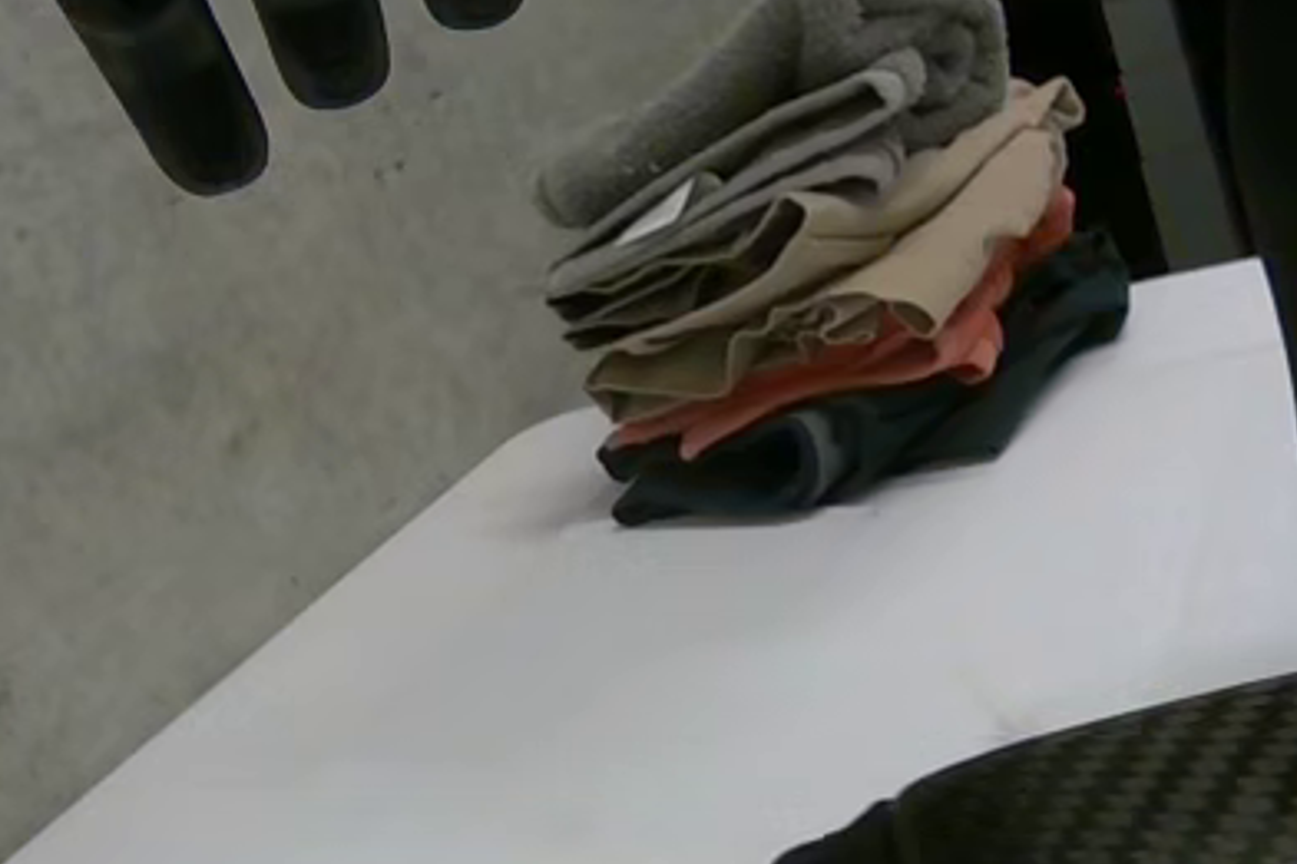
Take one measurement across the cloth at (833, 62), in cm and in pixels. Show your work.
Physical size ≈ 18.1 cm
Endpoints: (609, 123), (999, 18)
Size in the image = √((999 − 609)² + (123 − 18)²) = 404 px
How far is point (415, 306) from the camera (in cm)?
90.9
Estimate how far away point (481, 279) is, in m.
0.971
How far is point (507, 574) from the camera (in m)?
0.705
